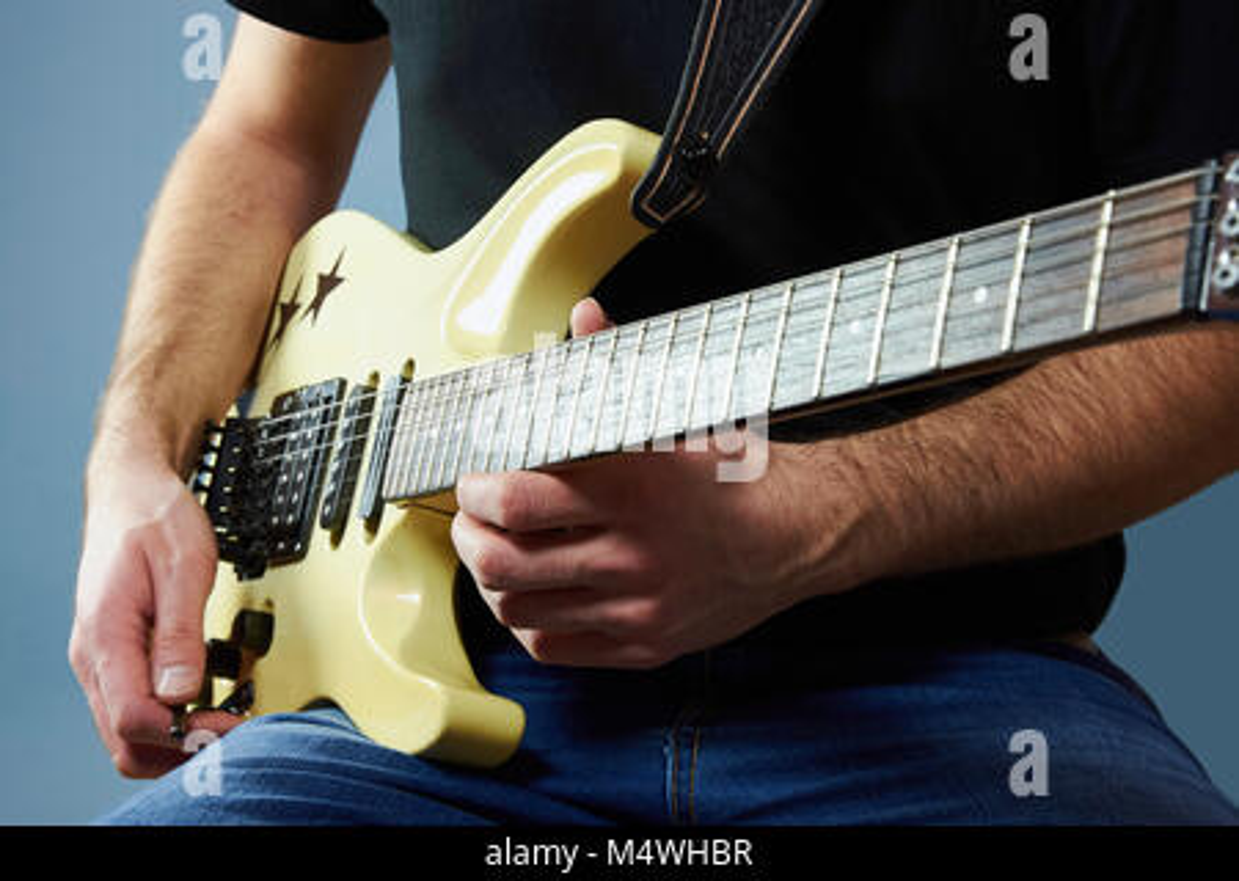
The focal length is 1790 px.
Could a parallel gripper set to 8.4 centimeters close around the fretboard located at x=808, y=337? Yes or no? yes
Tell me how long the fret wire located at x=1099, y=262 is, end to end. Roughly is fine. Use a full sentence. Measured end to end, the fret wire located at x=1099, y=262 is approximately 5 centimeters.
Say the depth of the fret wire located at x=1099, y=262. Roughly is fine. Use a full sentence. The range from the camera to the fret wire located at x=1099, y=262 is 61 centimeters.
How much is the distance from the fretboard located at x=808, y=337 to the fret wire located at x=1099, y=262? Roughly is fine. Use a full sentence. The segment joining the fretboard located at x=808, y=337 and the fret wire located at x=1099, y=262 has a length of 12 centimeters.
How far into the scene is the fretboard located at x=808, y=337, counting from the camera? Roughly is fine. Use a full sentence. The camera sees the fretboard located at x=808, y=337 at a depth of 69 centimeters.
